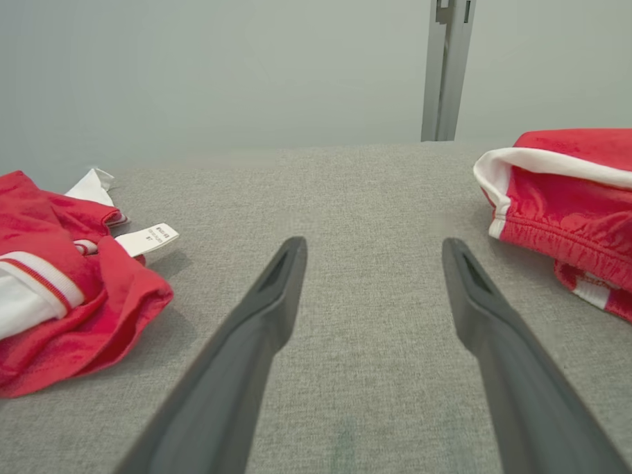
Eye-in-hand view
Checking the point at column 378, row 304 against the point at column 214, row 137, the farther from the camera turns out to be the point at column 214, row 137.
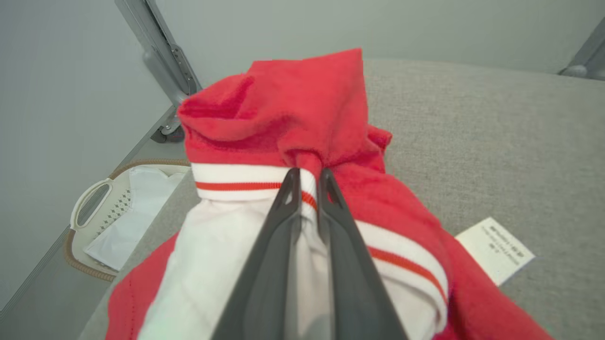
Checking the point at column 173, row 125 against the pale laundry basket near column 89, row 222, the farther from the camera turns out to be the point at column 173, row 125.
